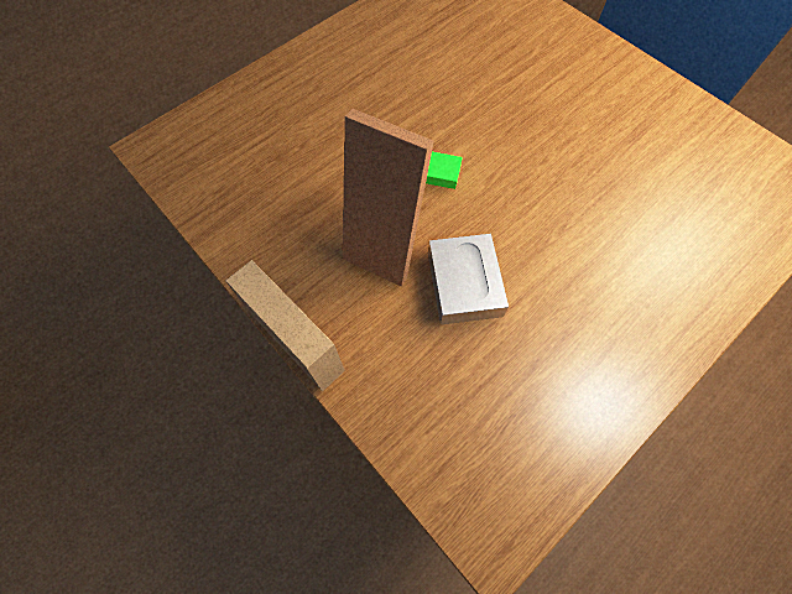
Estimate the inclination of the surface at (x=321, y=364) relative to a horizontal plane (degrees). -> 89°
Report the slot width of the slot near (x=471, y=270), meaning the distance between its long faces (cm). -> 3.8cm
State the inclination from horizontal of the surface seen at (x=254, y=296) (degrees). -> 0°
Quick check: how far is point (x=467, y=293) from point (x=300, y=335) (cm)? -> 25.2cm
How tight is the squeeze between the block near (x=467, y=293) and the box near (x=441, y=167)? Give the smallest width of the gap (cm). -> 11.5cm
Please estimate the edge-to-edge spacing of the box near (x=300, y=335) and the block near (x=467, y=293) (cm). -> 15.4cm
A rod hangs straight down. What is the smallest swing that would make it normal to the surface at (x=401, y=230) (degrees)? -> 76°
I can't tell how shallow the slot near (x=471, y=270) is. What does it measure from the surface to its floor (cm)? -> 0.5cm
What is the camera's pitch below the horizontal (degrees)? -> 66°
